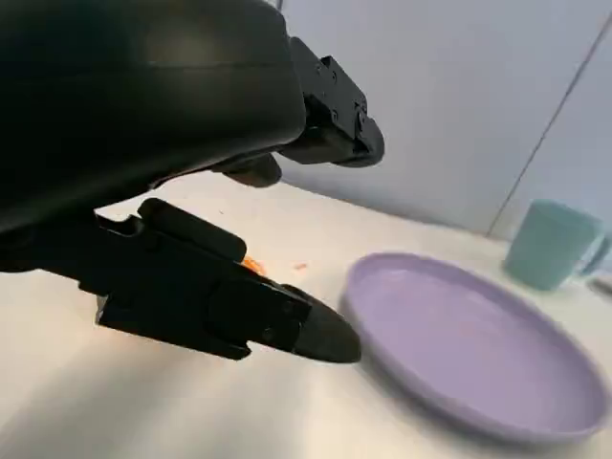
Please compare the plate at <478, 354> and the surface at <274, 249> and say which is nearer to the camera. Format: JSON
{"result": "plate at <478, 354>"}

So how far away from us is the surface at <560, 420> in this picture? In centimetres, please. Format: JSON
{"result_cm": 24.6}

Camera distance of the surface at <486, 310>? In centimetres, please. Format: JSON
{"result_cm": 35.4}

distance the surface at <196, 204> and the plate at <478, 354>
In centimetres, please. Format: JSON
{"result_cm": 31.3}

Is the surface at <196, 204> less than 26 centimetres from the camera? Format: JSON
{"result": false}

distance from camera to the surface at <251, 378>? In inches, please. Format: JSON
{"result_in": 8.9}

